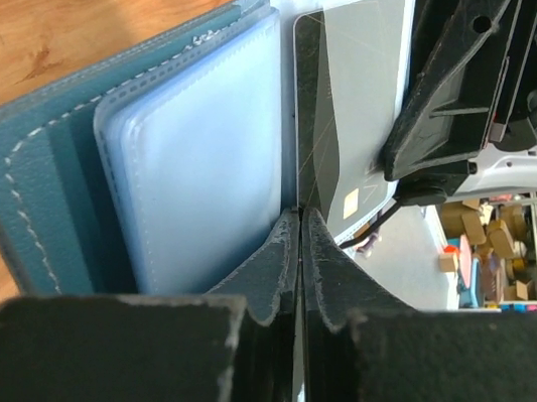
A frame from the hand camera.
Operator question: is the grey credit card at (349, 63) to the gripper's left in this view? Reply YES or NO.
=> NO.
How far in the gripper's pointing direction does the grey credit card lie beyond the fingertips?
=> Approx. 27 millimeters.
